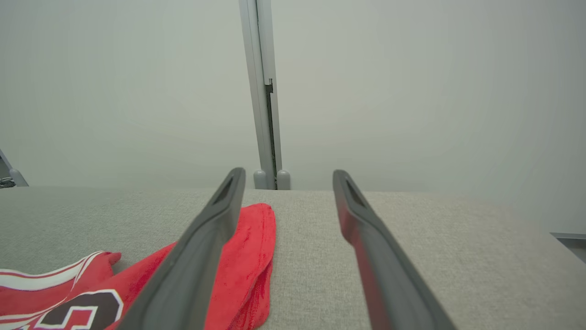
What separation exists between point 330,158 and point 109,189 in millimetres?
503

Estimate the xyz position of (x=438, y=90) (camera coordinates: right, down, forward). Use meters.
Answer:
(0.338, -0.166, 0.503)

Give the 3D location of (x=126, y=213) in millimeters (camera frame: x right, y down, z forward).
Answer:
(-251, 77, 335)

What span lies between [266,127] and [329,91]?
189 millimetres

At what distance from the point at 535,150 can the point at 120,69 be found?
1.08 metres

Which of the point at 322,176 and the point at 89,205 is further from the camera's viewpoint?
the point at 322,176

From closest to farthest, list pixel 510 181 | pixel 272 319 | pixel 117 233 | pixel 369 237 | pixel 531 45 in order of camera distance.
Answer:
pixel 369 237, pixel 272 319, pixel 117 233, pixel 531 45, pixel 510 181

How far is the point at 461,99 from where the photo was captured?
1.655ft

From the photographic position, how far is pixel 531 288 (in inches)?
8.11

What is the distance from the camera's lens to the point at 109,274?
0.20 m

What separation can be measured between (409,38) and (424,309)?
55.2 centimetres

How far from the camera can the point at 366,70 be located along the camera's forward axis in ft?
1.65

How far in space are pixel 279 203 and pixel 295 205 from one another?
25mm

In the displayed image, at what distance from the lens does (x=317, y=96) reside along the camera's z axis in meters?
0.55

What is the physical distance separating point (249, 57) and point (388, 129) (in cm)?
38.2

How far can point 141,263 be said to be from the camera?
0.657 feet

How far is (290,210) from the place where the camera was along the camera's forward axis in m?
0.33

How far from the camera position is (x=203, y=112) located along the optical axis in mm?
596

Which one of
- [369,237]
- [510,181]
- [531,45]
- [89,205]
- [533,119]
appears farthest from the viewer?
[510,181]

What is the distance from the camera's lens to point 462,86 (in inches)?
19.35

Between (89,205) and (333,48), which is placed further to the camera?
(333,48)

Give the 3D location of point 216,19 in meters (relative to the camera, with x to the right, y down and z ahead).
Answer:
(-0.166, -0.318, 0.490)
